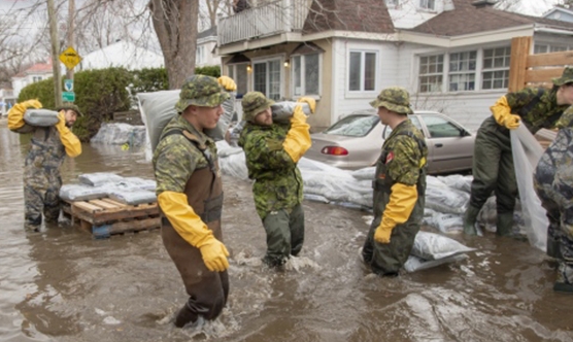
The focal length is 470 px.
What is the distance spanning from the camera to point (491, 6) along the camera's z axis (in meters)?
16.7

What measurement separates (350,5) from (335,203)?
7.63 m

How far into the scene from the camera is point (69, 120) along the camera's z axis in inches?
228

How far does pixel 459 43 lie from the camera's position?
13818 mm

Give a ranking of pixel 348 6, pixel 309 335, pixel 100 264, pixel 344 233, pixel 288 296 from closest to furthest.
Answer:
pixel 309 335
pixel 288 296
pixel 100 264
pixel 344 233
pixel 348 6

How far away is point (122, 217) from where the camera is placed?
216 inches

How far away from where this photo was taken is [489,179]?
17.4 ft

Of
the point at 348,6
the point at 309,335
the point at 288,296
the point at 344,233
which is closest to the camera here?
the point at 309,335

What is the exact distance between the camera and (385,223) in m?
3.78

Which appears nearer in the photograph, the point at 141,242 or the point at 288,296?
the point at 288,296

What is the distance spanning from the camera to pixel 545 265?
15.1 ft

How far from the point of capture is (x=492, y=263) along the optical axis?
185 inches

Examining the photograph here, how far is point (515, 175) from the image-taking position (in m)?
5.18

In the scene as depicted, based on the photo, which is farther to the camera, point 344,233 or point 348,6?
point 348,6

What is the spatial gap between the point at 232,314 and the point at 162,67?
17347mm

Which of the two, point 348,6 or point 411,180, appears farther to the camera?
point 348,6

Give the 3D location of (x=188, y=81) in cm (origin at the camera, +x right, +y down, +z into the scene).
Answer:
(-61, -56, 289)

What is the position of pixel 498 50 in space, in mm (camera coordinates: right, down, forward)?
(6294, -3571, 13827)

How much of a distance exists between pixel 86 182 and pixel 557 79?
6.04 meters

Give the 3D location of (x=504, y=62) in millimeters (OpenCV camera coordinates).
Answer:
(6365, -3178, 13598)

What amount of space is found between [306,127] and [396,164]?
801 millimetres

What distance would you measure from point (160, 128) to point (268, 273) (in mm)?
1624

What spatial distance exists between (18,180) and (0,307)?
22.3 feet
